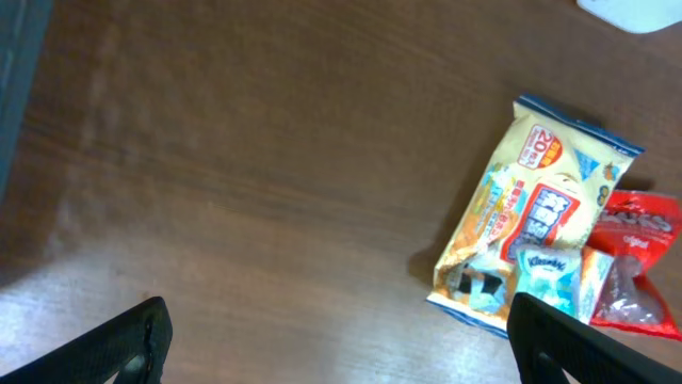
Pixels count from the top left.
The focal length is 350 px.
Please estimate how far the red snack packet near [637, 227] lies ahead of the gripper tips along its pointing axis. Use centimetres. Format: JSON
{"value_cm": 22.2}
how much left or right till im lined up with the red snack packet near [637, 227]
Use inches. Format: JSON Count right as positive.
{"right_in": 11.6}
